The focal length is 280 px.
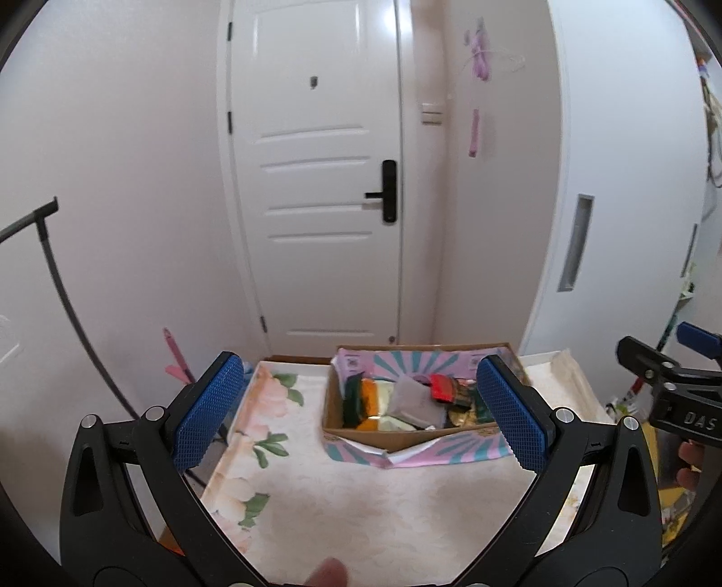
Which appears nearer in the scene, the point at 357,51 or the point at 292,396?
the point at 292,396

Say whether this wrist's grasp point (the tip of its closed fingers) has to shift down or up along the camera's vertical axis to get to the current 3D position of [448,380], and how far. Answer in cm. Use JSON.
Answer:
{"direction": "down", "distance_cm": 14.2}

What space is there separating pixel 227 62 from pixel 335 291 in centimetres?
125.5

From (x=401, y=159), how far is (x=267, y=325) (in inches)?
44.24

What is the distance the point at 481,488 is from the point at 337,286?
3.767 ft

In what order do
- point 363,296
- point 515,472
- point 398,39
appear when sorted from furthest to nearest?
point 363,296, point 398,39, point 515,472

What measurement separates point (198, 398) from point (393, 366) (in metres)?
0.436

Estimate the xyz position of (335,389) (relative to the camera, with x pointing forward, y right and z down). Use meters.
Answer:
(0.408, -0.040, 0.179)

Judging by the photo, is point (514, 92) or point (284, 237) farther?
point (284, 237)

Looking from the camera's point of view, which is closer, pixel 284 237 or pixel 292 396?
pixel 292 396

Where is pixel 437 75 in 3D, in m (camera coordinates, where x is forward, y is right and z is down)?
(0.905, 0.314, -0.828)

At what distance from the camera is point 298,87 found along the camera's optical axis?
95.4 cm

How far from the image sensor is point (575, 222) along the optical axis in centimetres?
39.0

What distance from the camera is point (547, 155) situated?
37.9cm

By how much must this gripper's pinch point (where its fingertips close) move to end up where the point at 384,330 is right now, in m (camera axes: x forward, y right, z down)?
(1.359, 0.125, 0.264)

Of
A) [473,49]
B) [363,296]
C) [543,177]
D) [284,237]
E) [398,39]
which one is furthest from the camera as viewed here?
[363,296]

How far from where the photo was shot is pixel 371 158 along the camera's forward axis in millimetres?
1092

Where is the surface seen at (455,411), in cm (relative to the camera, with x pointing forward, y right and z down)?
(39.4, 15.2, 22.0)

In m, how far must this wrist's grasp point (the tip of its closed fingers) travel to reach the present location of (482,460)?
0.383

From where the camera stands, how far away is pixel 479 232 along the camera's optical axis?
77.0 centimetres

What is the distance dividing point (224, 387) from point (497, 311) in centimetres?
69.5

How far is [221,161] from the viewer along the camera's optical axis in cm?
107.8

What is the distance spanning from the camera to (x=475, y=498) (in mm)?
281

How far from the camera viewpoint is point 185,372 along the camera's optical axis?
54.2 centimetres

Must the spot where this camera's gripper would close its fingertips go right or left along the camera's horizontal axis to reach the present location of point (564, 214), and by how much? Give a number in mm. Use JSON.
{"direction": "right", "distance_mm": 358}

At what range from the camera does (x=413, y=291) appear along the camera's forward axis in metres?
1.370

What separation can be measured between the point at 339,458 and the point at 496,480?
249mm
